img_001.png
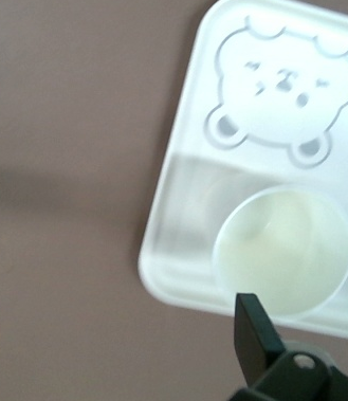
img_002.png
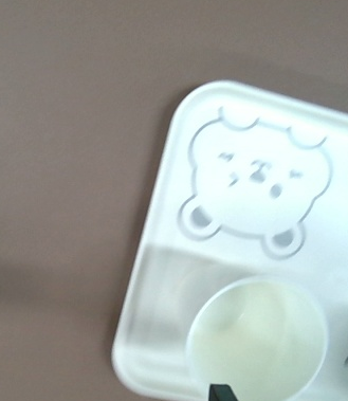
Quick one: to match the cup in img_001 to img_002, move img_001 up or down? down
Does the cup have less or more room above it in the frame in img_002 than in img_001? more
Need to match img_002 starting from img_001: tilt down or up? up
